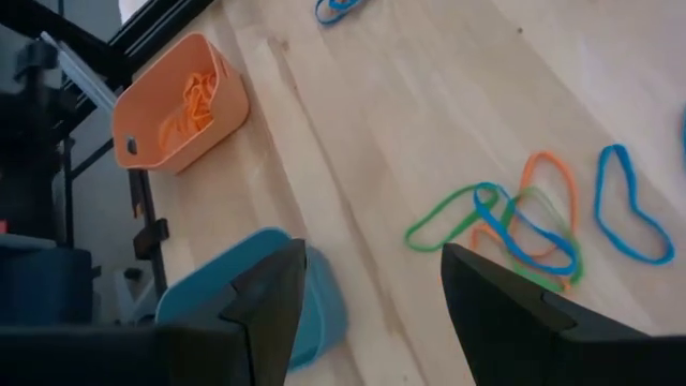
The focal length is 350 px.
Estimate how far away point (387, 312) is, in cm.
26.9
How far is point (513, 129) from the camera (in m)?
0.258
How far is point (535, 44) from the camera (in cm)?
26.5
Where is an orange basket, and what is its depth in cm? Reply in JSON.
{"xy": [155, 146], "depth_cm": 42.3}
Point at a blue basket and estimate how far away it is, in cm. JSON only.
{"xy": [323, 326], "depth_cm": 22.8}
